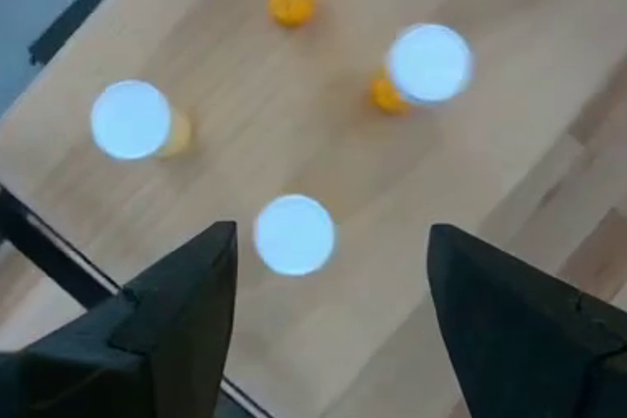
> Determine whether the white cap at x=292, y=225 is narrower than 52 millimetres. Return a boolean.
true
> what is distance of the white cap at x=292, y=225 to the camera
The white cap at x=292, y=225 sits 176 millimetres from the camera.
